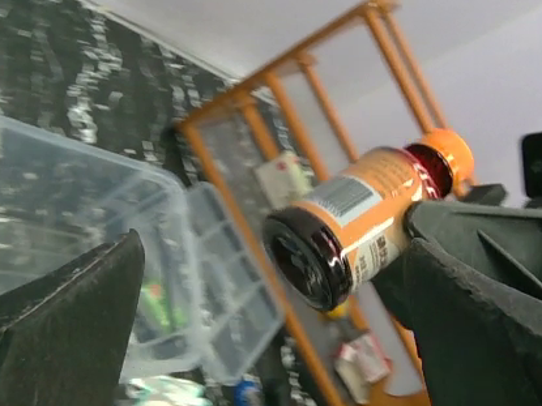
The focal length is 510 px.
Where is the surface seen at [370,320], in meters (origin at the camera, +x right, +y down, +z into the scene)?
(0.165, 0.194, 0.854)

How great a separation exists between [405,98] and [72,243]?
361 millimetres

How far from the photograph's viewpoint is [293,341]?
0.703 metres

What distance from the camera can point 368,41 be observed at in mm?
869

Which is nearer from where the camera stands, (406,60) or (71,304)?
(71,304)

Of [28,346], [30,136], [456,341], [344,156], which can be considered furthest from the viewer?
[344,156]

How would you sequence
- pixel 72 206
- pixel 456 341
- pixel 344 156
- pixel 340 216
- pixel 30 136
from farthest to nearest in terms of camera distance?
pixel 344 156
pixel 72 206
pixel 30 136
pixel 340 216
pixel 456 341

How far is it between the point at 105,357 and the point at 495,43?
3.104ft

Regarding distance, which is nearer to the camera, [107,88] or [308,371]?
[107,88]

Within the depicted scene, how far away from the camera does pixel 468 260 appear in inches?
8.04

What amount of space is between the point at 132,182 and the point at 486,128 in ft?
2.240

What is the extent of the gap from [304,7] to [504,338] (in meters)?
0.748

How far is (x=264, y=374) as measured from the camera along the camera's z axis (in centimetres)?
63.2

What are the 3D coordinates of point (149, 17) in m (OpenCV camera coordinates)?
(-0.169, -0.259, 0.704)

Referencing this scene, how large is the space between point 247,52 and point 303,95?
0.215 metres

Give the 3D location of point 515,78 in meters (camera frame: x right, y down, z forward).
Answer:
(0.421, -0.214, 0.866)

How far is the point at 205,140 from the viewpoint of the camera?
2.340 ft

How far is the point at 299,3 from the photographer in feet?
2.455

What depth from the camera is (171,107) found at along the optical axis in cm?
68.6

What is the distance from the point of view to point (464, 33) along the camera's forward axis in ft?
2.968

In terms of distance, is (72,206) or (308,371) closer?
(72,206)

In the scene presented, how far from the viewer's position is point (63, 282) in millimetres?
106
